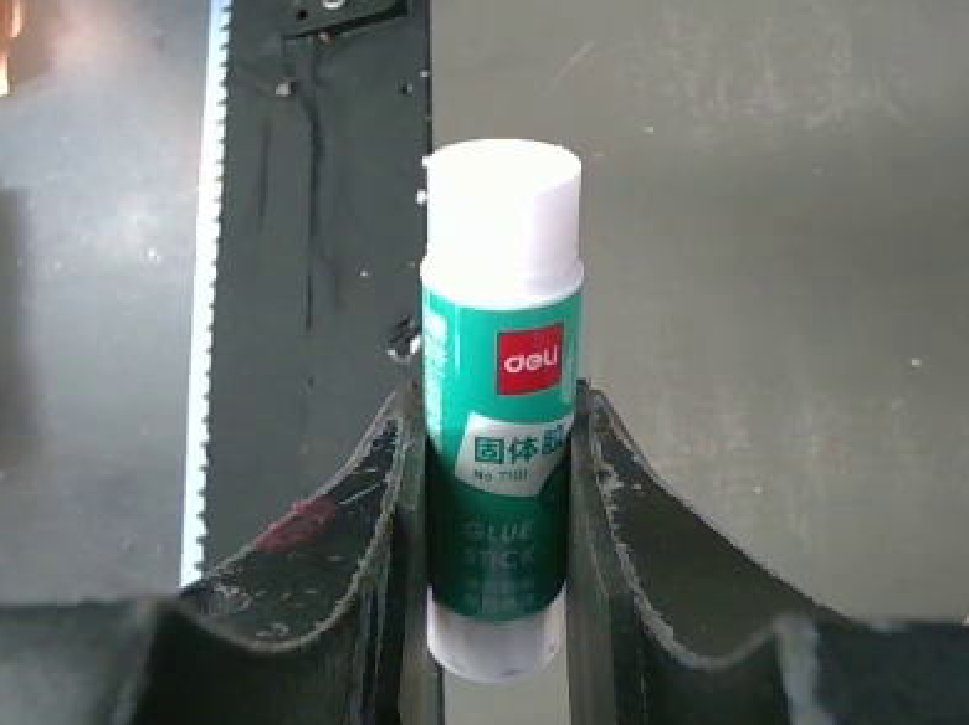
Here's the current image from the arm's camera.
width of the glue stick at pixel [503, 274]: 1.8 centimetres.
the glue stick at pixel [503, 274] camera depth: 10.8 centimetres.
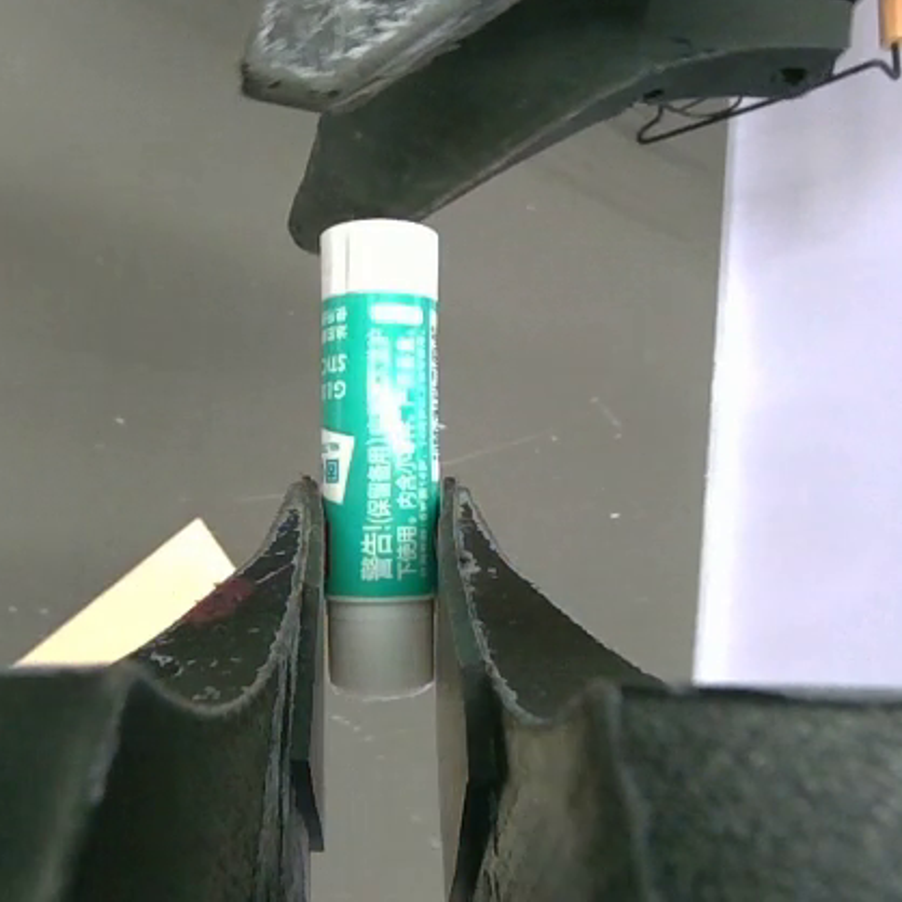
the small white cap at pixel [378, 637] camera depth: 13.0 centimetres.
